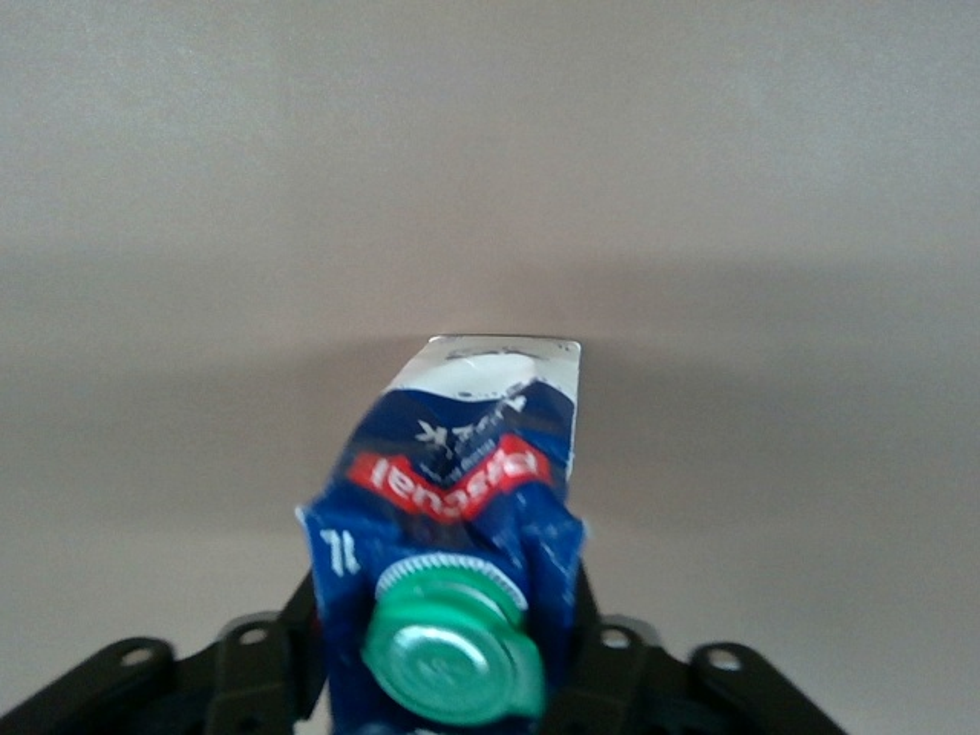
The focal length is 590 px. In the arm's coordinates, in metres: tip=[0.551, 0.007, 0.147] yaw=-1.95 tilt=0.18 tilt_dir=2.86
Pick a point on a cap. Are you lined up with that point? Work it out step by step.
Cap: pixel (454, 660)
Spot straight below the gripper: (464, 403)
Error right in the image ≈ 0.002 m
Error up in the image ≈ 0.024 m (measured parallel to the ground, though from here the point appears below the landing spot)
Image right, in the arm's axes = (cos(yaw), sin(yaw)) = (cos(-1.95), sin(-1.95)) = (-0.370, -0.929)
Image up, in the arm's axes = (-sin(yaw), cos(yaw)) = (0.929, -0.370)
Move = error right × image right + error up × image up = 0.002 × (-0.370, -0.929) + 0.024 × (0.929, -0.370) = (0.022, -0.011) m
Target = tip + move = (0.551, 0.007) + (0.022, -0.011) = (0.573, -0.004) m
Distance to move = √(0.022² + (-0.011)²) = 0.025 m
Lined up (within 0.02 m)? 0.025 ≥ 0.02, so no
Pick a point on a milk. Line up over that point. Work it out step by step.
Milk: pixel (467, 460)
Spot straight below the gripper: (464, 403)
Error right in the image ≈ 0.005 m
Error up in the image ≈ 0.043 m (measured parallel to the ground, though from here the point appears below the landing spot)
Image right, in the arm's axes = (cos(yaw), sin(yaw)) = (cos(-1.95), sin(-1.95)) = (-0.370, -0.929)
Image up, in the arm's axes = (-sin(yaw), cos(yaw)) = (0.929, -0.370)
Move = error right × image right + error up × image up = 0.005 × (-0.370, -0.929) + 0.043 × (0.929, -0.370) = (0.038, -0.021) m
Target = tip + move = (0.551, 0.007) + (0.038, -0.021) = (0.589, -0.014) m
Distance to move = √(0.038² + (-0.021)²) = 0.043 m
Already lined up (within 0.02 m)? 0.043 ≥ 0.02, so no
